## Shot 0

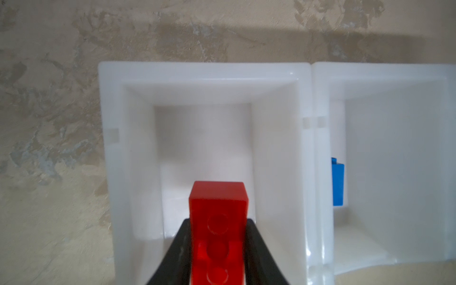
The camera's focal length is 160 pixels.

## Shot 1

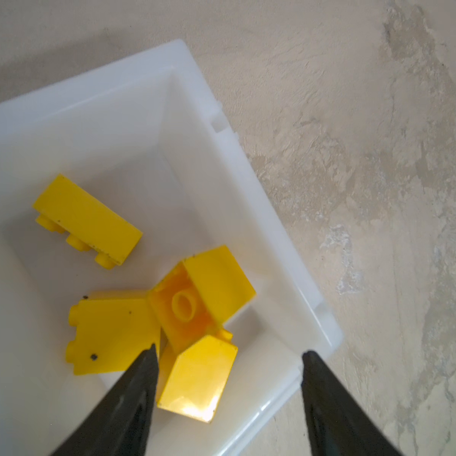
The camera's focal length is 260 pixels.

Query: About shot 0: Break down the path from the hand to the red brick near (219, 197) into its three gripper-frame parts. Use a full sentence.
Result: Head 0 cm to the left, 3 cm up and 0 cm back.
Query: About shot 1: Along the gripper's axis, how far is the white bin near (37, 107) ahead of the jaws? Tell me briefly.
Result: 3 cm in the pointing direction.
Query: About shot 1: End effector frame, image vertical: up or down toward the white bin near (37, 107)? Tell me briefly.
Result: Up, in the image.
